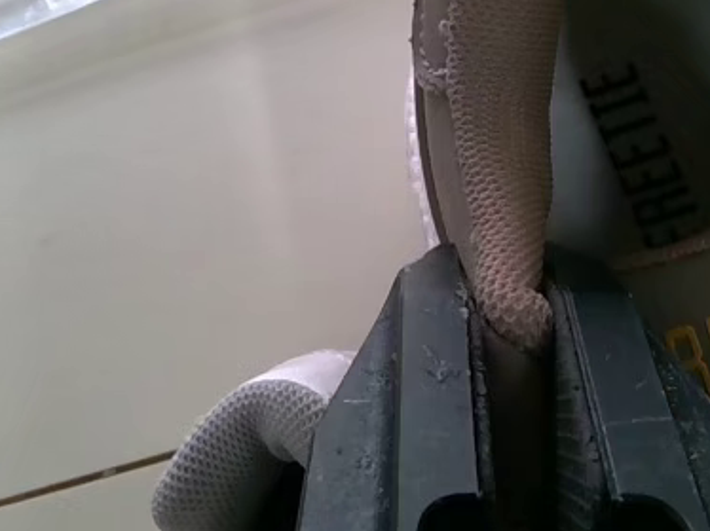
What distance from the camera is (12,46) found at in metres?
0.192

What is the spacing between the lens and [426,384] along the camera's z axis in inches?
2.67

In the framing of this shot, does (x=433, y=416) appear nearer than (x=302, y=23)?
Yes

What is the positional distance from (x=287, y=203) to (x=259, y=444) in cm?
8.2

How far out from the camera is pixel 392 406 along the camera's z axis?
0.223ft

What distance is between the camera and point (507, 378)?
7.7 centimetres

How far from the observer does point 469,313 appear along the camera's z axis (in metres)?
0.076

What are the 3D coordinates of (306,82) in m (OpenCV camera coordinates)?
(-0.011, -0.041, 0.168)

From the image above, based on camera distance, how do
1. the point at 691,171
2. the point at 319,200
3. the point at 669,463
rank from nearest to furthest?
the point at 669,463 → the point at 691,171 → the point at 319,200

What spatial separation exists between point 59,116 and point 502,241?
0.141 metres

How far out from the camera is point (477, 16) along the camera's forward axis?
76 mm

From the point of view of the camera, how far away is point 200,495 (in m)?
0.094

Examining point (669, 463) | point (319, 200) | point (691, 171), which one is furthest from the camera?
point (319, 200)

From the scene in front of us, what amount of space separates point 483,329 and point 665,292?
3.2 centimetres

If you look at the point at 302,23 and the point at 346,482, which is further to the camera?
the point at 302,23

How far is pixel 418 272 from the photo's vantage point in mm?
83

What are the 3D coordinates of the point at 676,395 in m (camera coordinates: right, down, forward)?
(0.029, 0.012, 0.066)

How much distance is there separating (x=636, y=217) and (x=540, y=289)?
28 mm

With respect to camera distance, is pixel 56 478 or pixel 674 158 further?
pixel 56 478

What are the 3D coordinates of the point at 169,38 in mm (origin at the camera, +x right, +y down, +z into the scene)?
(-44, -55, 181)

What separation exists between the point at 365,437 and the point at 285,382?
0.065ft

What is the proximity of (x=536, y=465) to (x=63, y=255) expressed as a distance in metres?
0.133

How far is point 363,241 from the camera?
0.155m
